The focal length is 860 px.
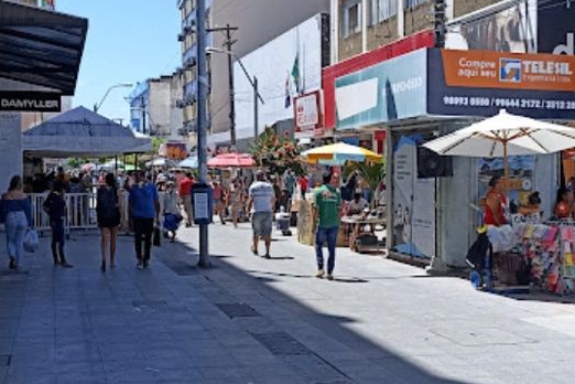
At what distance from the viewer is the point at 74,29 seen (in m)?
8.66

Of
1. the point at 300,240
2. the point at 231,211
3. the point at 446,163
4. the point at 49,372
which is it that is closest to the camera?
the point at 49,372

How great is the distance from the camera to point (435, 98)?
536 inches

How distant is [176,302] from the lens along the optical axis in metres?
11.6

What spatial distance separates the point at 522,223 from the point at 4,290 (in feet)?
25.4

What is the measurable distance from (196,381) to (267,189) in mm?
9782

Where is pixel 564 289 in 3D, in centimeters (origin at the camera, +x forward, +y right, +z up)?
(1258, 400, -141)

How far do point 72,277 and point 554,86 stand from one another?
27.9 feet

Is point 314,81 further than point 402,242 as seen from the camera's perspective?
Yes

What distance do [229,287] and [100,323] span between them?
3.39m

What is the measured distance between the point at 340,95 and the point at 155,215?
462 cm

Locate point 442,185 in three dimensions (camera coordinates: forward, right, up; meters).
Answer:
(14.75, 2.62, 0.10)

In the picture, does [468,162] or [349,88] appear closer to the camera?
[468,162]

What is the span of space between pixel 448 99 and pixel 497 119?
104cm

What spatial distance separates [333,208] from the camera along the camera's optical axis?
45.8 feet

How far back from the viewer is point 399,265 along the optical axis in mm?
16193

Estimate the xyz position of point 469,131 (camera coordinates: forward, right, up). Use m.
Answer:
(12.94, 2.71, 0.89)

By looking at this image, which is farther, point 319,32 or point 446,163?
point 319,32

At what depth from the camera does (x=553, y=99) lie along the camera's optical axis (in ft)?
46.9

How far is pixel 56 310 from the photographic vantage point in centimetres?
1092

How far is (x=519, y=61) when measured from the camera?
14.0 meters

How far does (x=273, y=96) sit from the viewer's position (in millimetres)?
42758

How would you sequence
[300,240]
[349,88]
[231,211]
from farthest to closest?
[231,211], [300,240], [349,88]
